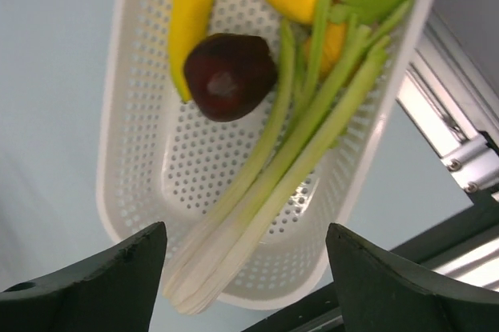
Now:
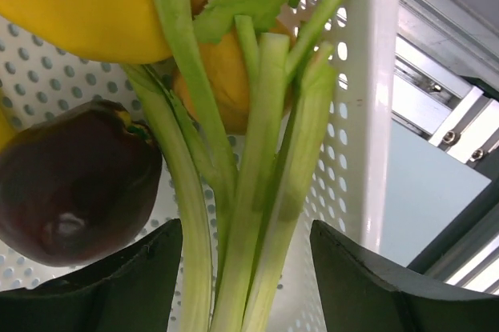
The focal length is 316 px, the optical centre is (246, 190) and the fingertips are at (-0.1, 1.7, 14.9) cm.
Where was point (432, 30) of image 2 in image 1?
[468, 94]
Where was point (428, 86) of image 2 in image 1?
[451, 124]
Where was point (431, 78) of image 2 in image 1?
[454, 119]
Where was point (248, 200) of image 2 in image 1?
[315, 106]
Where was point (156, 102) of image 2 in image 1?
[289, 44]
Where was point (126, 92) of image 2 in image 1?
[274, 35]
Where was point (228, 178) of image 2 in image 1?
[306, 102]
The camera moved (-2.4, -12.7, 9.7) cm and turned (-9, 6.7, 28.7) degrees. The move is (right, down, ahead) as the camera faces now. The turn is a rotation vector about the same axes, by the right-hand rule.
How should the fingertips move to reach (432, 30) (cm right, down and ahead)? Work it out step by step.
Same point in image 1: (468, 94)
Lens distortion: small
Without the rotation = (468, 94) rotated by (9, -6.7, -28.7) degrees = (349, -44)
Shift in x = 349 - 432 = -83 px
Pixels from centre = 349 - 246 = 103 px
Depth = (focal length * move right - pixels from centre * move ahead) / shift = (316 * (-2.4) - 103 * 9.7) / (-83) = (-758.4 - 999.1) / (-83) = -1757.5 / (-83) = 21.2 cm
Right of the camera ~ 12.8 cm
Down from the camera ~ -11.0 cm
Offset = (right, down, depth) - fingertips = (12.8, -11.0, 21.2) - (-0.1, 1.7, 14.9) = (12.9, -12.7, 6.3) cm
Would closing now pinch that exact spot? no
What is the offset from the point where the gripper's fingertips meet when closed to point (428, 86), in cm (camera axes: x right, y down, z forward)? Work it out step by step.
Same point in image 1: (451, 124)
Lens distortion: small
Without the rotation = (451, 124) rotated by (9, -6.7, -28.7) degrees = (347, -7)
Shift in y = -7 - 86 = -93 px
Pixels from centre = -7 - 190 = -197 px
Depth = (focal length * move down - pixels from centre * move ahead) / shift = (316 * (-12.7) - (-197) * 9.7) / (-93) = (-4013.2 - (-1910.9)) / (-93) = -2102.3 / (-93) = 22.6 cm
Right of the camera ~ 13.3 cm
Down from the camera ~ -7.6 cm
Offset = (right, down, depth) - fingertips = (13.3, -7.6, 22.6) - (-0.1, 1.7, 14.9) = (13.4, -9.3, 7.7) cm
Would closing now pinch that exact spot? no
